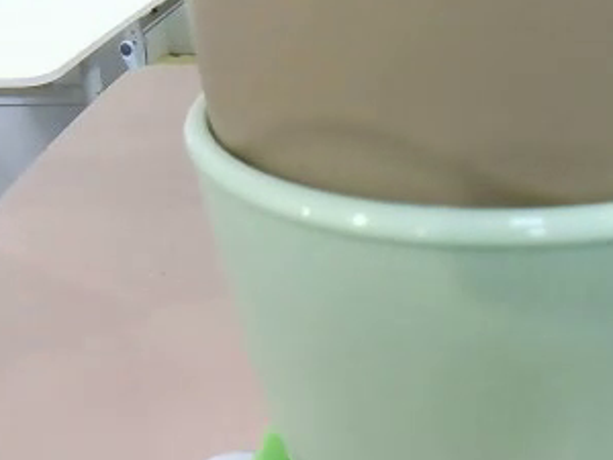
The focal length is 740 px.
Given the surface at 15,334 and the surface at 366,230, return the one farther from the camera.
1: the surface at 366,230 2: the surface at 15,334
2
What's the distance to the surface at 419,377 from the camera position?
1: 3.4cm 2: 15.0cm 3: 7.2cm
3
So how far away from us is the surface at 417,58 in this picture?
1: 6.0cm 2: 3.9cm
1
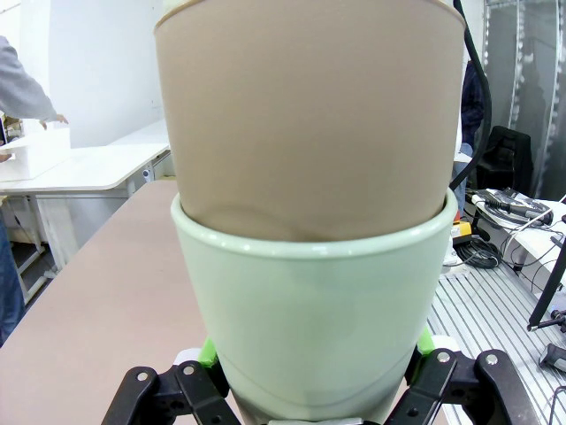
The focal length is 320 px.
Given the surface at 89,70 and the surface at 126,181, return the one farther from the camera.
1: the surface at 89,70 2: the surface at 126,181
1
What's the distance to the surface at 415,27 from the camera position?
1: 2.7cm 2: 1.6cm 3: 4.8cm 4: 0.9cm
3
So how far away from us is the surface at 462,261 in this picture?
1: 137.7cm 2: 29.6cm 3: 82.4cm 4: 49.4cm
3
